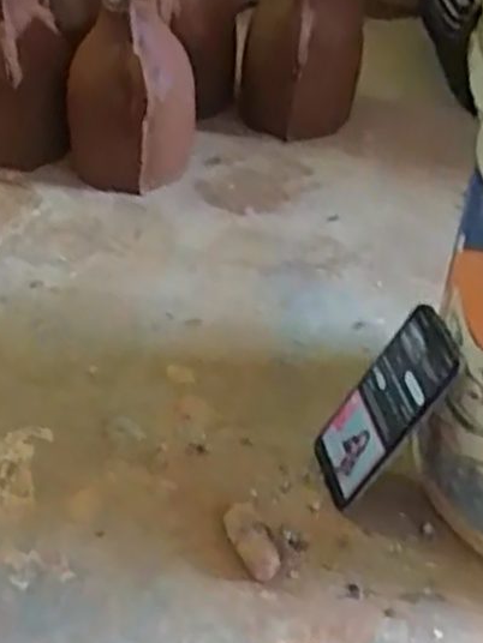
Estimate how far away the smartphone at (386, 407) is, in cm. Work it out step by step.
Edges: (448, 327), (325, 484)
Real size parallel to the image plane ≈ 15.1 cm
Size in the image = √((448 - 325)² + (484 - 327)²) = 199 px
Focal length ≈ 840 px
Distance from the camera = focal length × real size / size in the image = 840 × 15.1 / 199 = 63.7 cm
